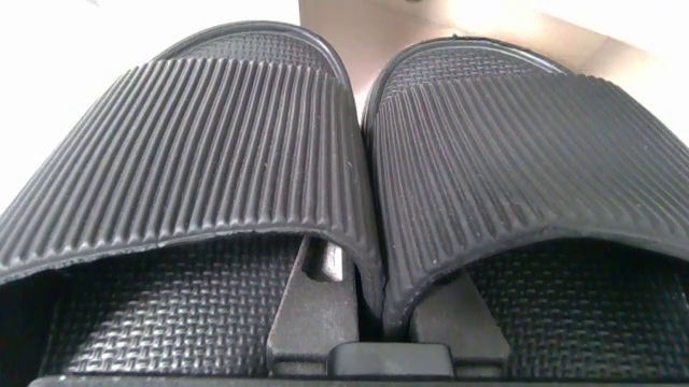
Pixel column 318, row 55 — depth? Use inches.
5.9 inches
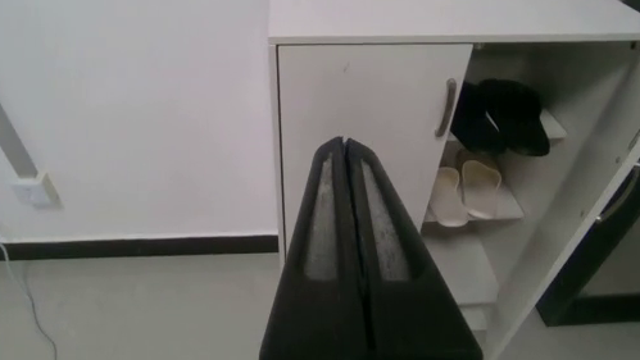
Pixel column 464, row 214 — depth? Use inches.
38.2 inches
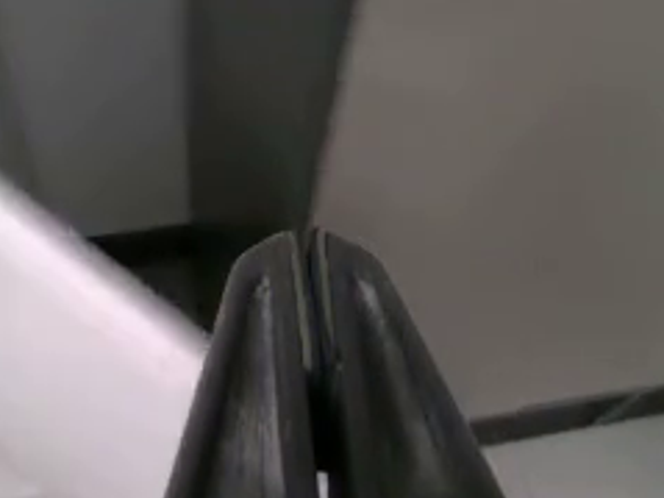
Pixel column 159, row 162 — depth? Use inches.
38.1 inches
